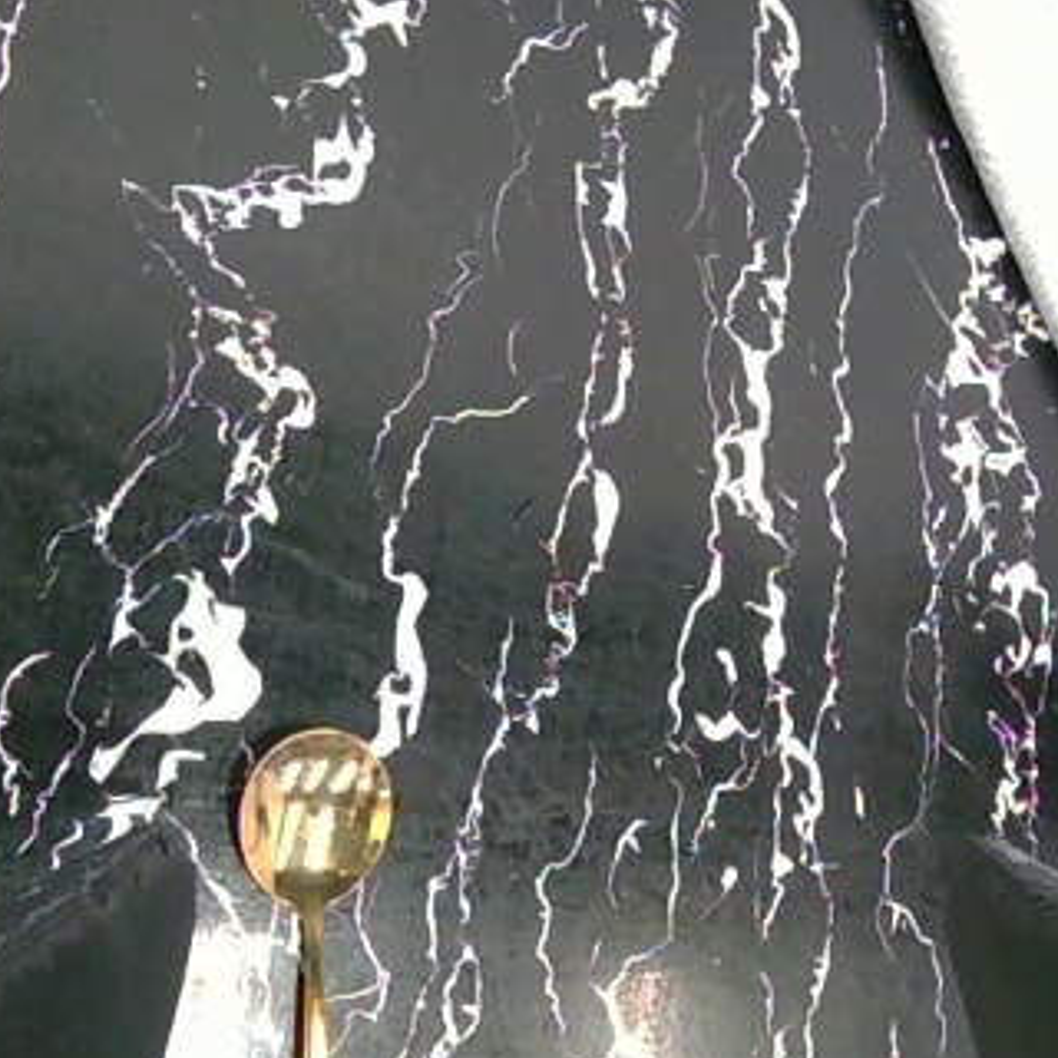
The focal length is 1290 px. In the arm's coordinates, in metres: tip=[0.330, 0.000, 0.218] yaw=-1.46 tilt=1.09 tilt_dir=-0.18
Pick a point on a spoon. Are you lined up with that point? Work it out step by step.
Spoon: at (312, 821)
Where the gripper would land if it went straight down: (184, 866)
Offset right in the picture ≈ 0.026 m
Offset up in the picture ≈ 0.011 m
Picture right, in the arm's axes = (cos(yaw), sin(yaw)) = (cos(-1.46), sin(-1.46)) = (0.111, -0.994)
Picture up, in the arm's axes = (-sin(yaw), cos(yaw)) = (0.994, 0.111)
Move = offset right × picture right + offset up × picture up = 0.026 × (0.111, -0.994) + 0.011 × (0.994, 0.111) = (0.014, -0.025) m
Target = tip + move = (0.330, 0.000) + (0.014, -0.025) = (0.344, -0.025) m
Length of the move = √(0.014² + (-0.025)²) = 0.029 m
Lined up (within 0.02 m)? 0.029 ≥ 0.02, so no
